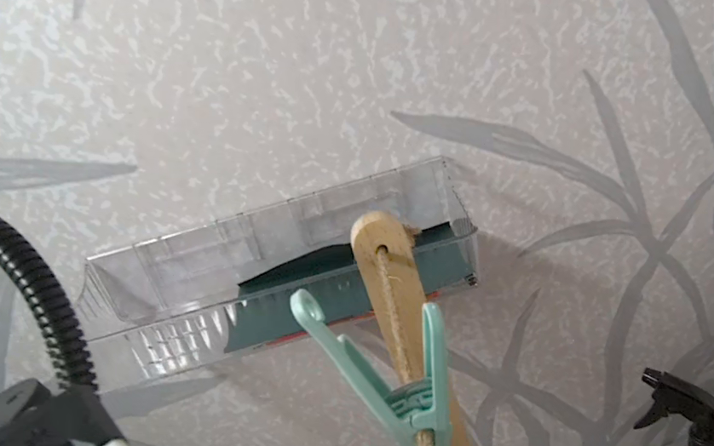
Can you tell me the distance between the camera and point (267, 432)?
0.655m

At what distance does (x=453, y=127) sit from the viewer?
55.0 centimetres

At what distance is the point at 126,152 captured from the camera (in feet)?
1.772

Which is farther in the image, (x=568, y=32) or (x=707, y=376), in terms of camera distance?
(x=707, y=376)

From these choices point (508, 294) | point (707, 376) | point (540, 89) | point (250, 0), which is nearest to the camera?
point (250, 0)

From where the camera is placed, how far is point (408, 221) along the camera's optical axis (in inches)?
22.09

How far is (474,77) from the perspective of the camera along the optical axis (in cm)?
53.4

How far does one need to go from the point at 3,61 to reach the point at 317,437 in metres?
0.456

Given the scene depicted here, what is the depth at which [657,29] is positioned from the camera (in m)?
0.529

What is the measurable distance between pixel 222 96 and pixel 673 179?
457mm

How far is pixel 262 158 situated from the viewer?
550 millimetres

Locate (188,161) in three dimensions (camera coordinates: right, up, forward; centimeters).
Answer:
(-15.1, 5.1, 54.7)

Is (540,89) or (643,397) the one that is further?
(643,397)

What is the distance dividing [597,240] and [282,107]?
352 mm

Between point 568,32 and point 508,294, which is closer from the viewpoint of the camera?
point 568,32

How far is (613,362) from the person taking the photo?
0.651 metres

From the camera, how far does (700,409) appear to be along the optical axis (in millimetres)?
473

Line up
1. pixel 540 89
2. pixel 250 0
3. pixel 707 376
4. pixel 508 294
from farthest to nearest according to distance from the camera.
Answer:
pixel 707 376, pixel 508 294, pixel 540 89, pixel 250 0

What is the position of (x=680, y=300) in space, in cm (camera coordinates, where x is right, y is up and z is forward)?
(37.7, -8.4, 62.9)

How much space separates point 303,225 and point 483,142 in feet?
0.625

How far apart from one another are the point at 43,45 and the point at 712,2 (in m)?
0.594

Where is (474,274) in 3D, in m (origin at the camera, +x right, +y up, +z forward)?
(0.100, -0.041, 0.475)

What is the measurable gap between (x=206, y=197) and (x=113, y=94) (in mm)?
110
